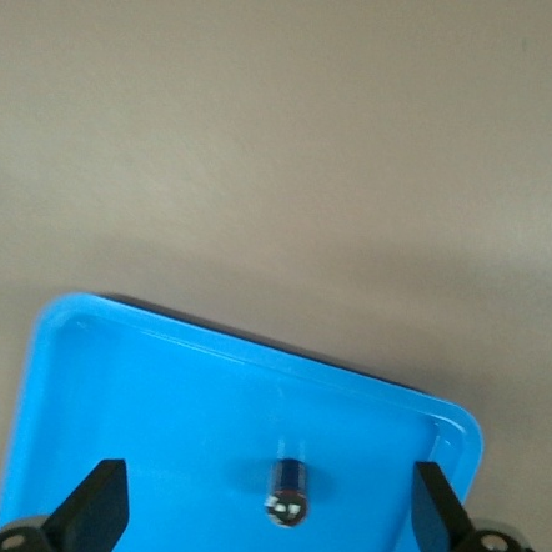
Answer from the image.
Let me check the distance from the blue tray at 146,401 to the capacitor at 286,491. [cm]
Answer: 12.8 cm.
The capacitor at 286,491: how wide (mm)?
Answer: 27 mm.
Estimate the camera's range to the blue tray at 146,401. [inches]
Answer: 14.8 in.
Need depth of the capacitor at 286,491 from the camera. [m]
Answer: 0.341 m.
